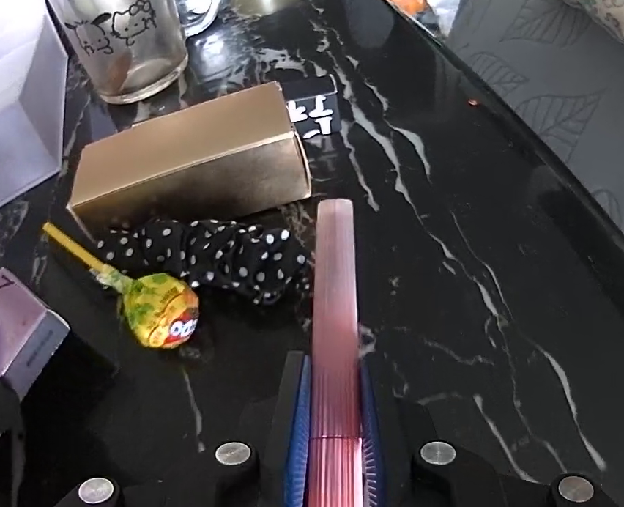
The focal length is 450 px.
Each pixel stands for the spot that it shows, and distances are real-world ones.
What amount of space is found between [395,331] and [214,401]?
2.65 inches

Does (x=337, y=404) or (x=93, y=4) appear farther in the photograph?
(x=93, y=4)

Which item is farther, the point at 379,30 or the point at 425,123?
the point at 379,30

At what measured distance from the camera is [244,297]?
0.567 ft

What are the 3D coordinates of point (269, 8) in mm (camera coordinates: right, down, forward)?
(-40, -217, 358)

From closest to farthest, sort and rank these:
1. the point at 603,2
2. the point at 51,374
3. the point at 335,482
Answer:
1. the point at 335,482
2. the point at 51,374
3. the point at 603,2

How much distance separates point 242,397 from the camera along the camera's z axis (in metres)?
0.147

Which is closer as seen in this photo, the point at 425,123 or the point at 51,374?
the point at 51,374

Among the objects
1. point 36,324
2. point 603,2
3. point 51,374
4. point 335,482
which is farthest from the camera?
point 603,2

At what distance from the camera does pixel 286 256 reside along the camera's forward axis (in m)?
0.158

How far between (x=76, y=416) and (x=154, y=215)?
8.8cm

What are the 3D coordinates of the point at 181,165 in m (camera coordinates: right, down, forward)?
(-0.051, -0.034, 0.168)

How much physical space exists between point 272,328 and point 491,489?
0.107 m

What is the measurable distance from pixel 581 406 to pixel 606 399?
0.034 feet

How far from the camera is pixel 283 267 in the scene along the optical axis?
0.158m

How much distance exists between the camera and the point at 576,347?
136 millimetres

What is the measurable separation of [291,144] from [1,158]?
193 mm

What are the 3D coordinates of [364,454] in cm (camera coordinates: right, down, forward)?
(1.3, 5.1, 10.6)

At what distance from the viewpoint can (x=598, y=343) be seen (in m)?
0.135

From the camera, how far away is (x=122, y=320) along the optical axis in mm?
175

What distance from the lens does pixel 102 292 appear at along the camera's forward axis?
7.33 inches

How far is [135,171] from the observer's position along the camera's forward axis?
0.173 metres

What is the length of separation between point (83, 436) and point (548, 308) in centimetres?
17.9
